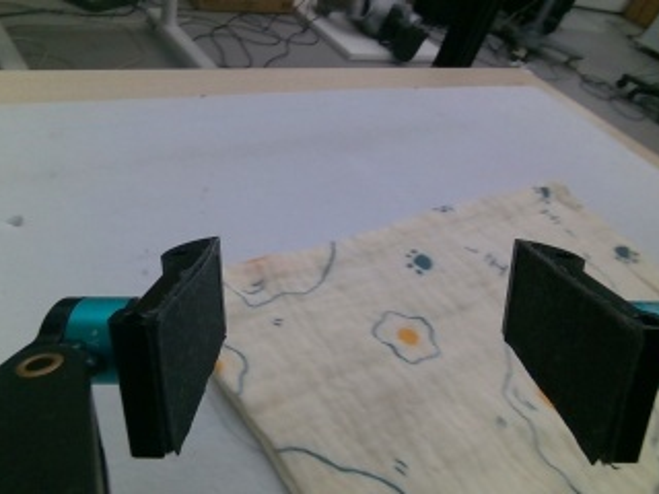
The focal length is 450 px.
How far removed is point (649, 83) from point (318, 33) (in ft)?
7.967

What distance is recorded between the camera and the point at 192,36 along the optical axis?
1832 millimetres

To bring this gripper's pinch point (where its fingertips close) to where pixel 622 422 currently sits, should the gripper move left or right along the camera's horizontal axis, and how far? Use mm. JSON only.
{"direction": "right", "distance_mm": 37}

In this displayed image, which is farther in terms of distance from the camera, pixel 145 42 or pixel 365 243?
pixel 145 42

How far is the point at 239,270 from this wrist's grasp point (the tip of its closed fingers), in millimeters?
99

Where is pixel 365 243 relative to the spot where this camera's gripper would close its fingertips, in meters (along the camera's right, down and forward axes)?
(0.011, -0.009, 0.123)

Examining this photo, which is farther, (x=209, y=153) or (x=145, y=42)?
(x=145, y=42)

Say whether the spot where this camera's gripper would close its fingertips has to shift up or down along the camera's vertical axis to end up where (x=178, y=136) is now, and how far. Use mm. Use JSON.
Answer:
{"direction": "up", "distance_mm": 71}

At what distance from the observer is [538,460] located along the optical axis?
6.90 inches

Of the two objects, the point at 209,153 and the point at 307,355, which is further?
the point at 209,153

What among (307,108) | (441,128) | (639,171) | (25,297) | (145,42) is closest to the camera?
(25,297)

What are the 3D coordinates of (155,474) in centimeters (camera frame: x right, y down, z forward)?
(-5.3, 7.0, 13.5)

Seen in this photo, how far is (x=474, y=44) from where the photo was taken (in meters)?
1.281

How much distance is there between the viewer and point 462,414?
0.592 ft

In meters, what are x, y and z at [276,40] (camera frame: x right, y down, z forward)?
(-0.242, -0.950, 2.040)

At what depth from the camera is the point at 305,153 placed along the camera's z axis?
28.1 centimetres

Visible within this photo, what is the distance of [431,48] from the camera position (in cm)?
233.1

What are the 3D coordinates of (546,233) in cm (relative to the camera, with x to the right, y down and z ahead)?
(14.2, -0.9, 29.4)

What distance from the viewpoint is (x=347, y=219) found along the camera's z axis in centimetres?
24.7

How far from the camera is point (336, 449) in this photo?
15.6 cm

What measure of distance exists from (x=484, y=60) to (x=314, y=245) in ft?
9.483

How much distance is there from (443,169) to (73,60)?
1575 millimetres

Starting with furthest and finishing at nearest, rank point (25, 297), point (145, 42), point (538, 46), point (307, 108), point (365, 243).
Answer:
1. point (538, 46)
2. point (145, 42)
3. point (307, 108)
4. point (365, 243)
5. point (25, 297)

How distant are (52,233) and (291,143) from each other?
0.488ft

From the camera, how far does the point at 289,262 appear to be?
21.3 centimetres

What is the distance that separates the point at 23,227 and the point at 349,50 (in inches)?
84.26

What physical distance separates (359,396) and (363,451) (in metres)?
0.021
